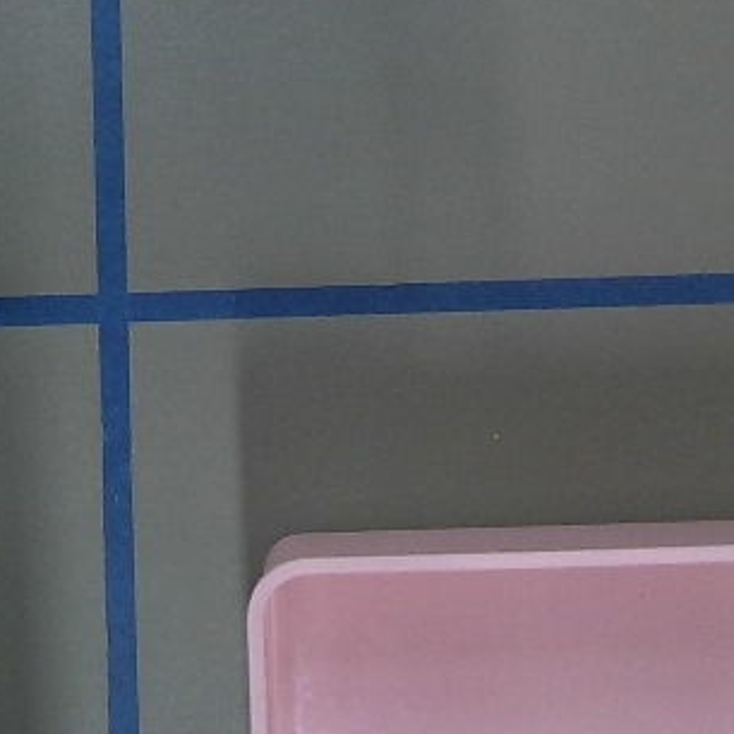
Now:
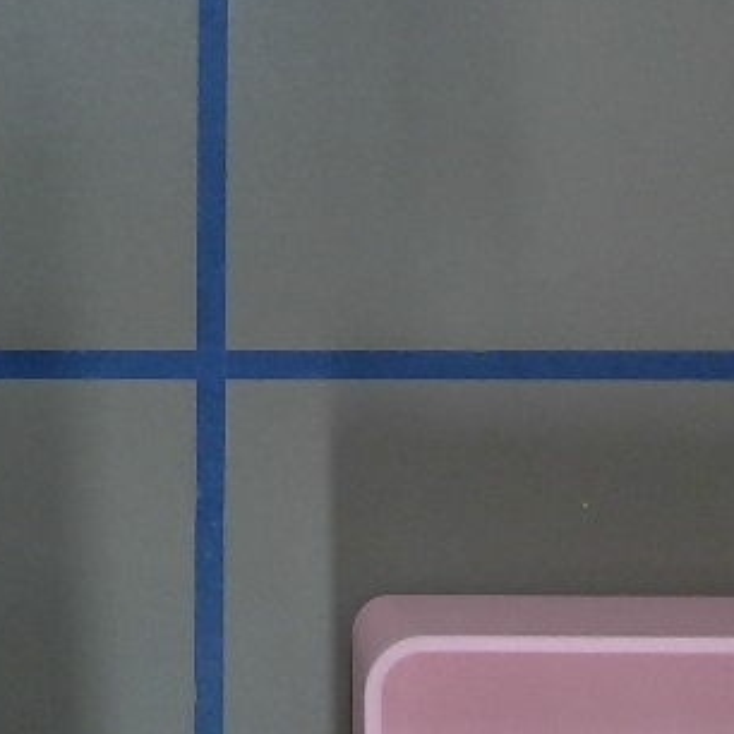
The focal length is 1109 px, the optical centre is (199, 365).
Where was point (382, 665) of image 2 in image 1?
[264, 590]
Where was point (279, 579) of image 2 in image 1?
[189, 522]
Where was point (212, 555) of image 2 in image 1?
[120, 500]
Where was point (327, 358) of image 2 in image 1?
[231, 297]
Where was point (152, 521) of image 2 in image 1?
[58, 468]
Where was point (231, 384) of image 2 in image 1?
[134, 328]
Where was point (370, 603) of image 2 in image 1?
[280, 542]
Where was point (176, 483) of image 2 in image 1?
[81, 429]
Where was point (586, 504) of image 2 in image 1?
[496, 437]
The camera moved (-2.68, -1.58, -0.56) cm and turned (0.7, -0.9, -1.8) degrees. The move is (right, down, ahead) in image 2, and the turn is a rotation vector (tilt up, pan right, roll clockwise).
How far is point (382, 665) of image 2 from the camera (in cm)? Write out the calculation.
In image 1: (264, 590)
Lens distortion: small
Corrected for the turn = (264, 590) rotated by (-0.7, 0.9, 1.8) degrees = (274, 607)
Shift in x = 274 - 382 = -108 px
Pixels from centre = 274 - 199 = 75 px
Depth = (focal length * move right - pixels from centre * move ahead) / shift = (1109 * (-2.68) - 75 * (-0.56)) / (-108) = (-2972.12 - (-42)) / (-108) = -2930.12 / (-108) = 27.1 cm
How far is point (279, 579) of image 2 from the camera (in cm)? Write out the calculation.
In image 1: (189, 522)
Lens distortion: small
Corrected for the turn = (189, 522) rotated by (-0.7, 0.9, 1.8) degrees = (201, 536)
Shift in x = 201 - 279 = -78 px
Pixels from centre = 201 - 199 = 2 px
Depth = (focal length * move right - pixels from centre * move ahead) / shift = (1109 * (-2.68) - 2 * (-0.56)) / (-78) = (-2972.12 - (-1.12)) / (-78) = -2971 / (-78) = 38.1 cm
